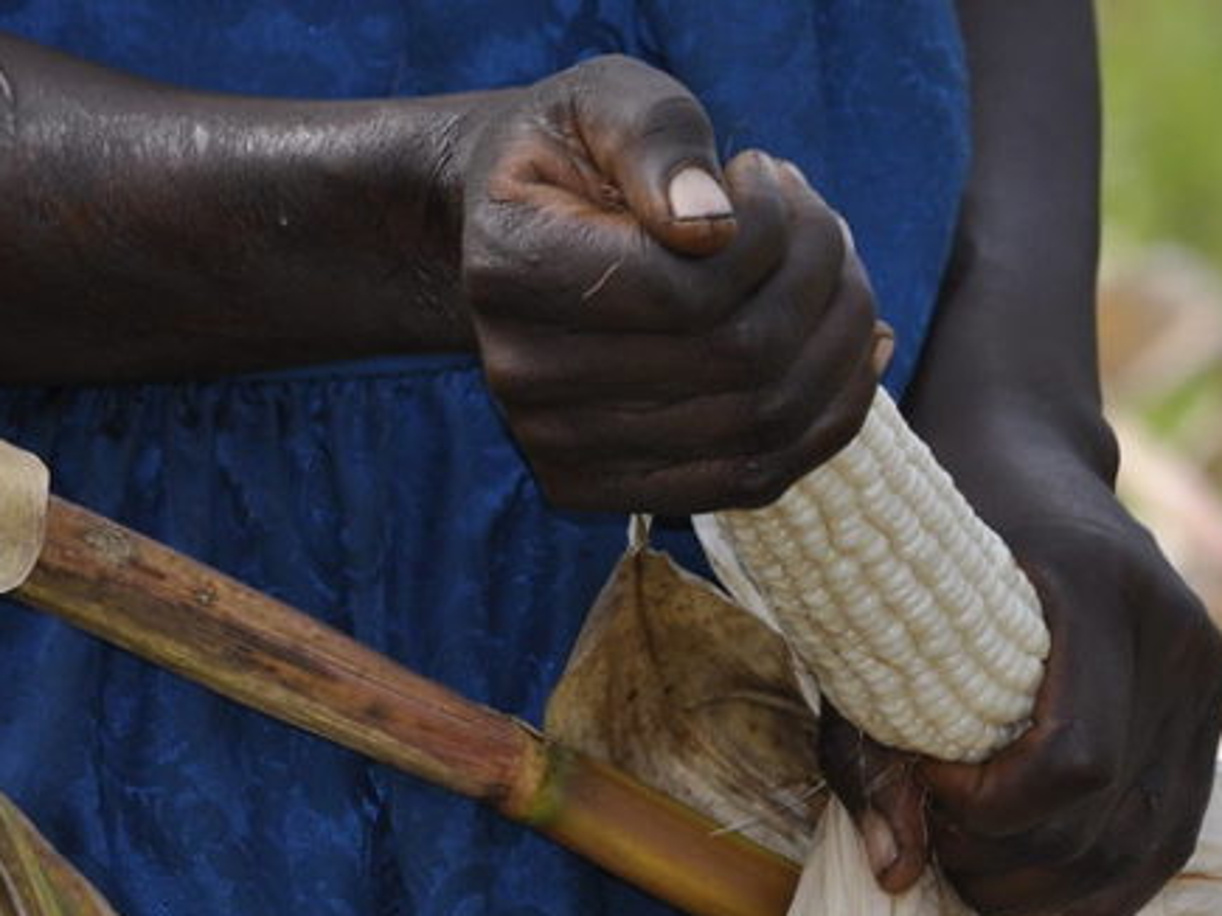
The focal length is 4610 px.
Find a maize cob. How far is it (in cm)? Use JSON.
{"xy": [897, 597], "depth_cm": 95.6}
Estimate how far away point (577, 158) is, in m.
0.863
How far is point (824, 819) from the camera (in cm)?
103.1
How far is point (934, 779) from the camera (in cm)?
100.9
